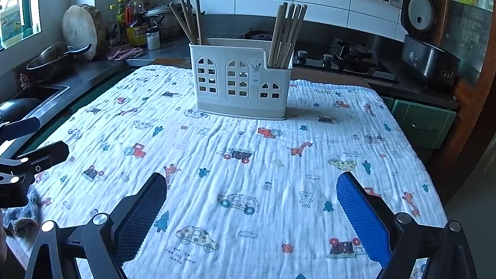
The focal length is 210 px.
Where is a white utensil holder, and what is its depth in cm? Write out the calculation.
Pixel: (232, 76)
Edge pixels: (193, 76), (289, 81)
Span in the image = √((289 − 193)² + (81 − 76)²) = 96 px
True span ≈ 18.6 cm
Depth = focal length × true span ÷ span in the image = 210 × 18.6 ÷ 96 = 40.7 cm
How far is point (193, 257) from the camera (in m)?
0.190
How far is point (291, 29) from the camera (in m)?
0.298
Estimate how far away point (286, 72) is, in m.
0.379
